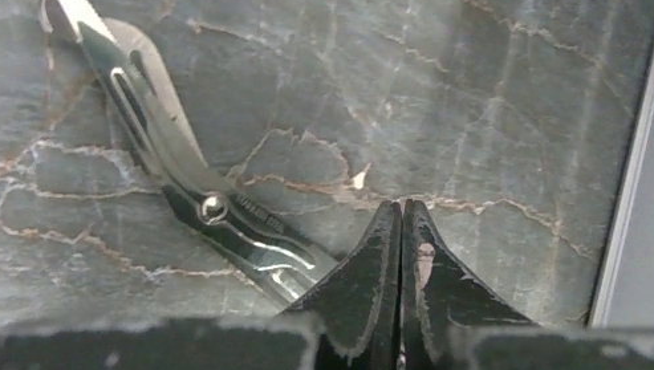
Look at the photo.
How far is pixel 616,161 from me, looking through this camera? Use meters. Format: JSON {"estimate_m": 0.246}
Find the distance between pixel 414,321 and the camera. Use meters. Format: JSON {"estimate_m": 0.076}
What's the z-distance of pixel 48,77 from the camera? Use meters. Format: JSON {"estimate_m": 0.123}
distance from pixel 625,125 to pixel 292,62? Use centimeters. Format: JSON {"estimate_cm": 17.5}
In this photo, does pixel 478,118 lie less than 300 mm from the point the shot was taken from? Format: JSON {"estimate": true}
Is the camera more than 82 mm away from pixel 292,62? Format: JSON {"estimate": true}
